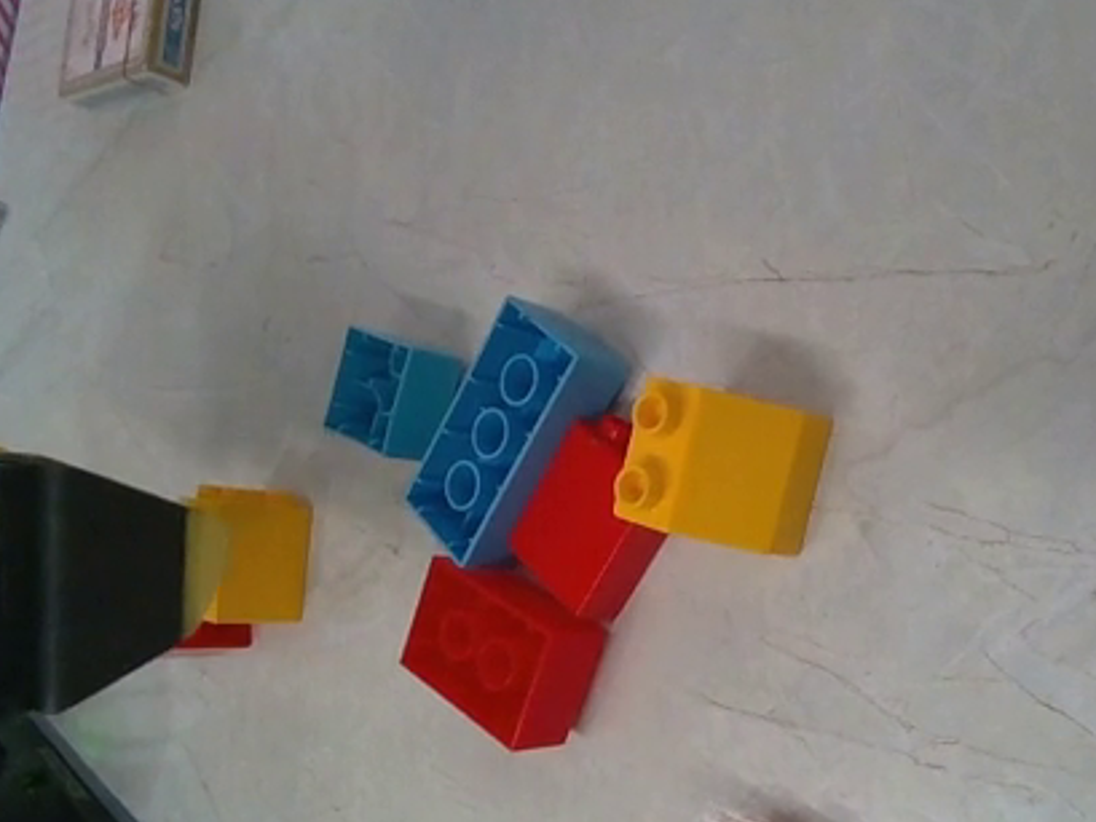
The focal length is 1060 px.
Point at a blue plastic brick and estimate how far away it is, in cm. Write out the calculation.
Location: (545, 373)
Edge pixels: (452, 554), (574, 324)
Size in pixels = sqrt((574 - 452)^2 + (554 - 324)^2) = 260 px
Actual size: about 6.7 cm
Depth = focal length * actual size / size in pixels = 1060 * 6.7 / 260 = 27.3 cm
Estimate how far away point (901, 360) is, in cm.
22.2
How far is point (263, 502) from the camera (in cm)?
34.0
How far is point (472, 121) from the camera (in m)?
0.317
